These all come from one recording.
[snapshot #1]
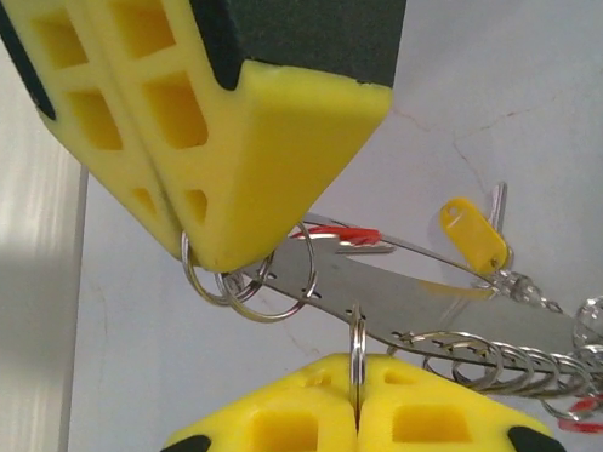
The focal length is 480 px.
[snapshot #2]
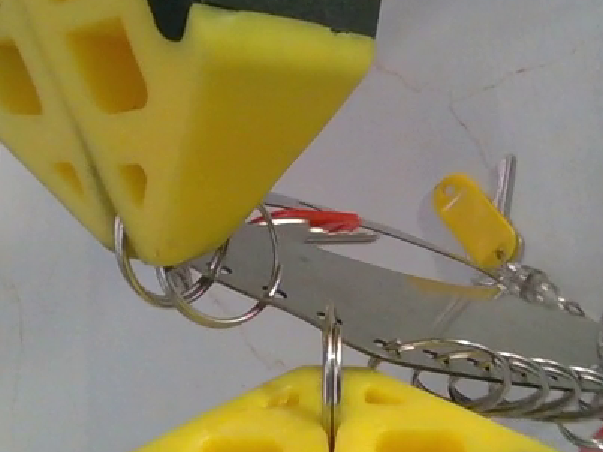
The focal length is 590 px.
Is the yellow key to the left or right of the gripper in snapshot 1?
Right
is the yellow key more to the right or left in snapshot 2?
Right
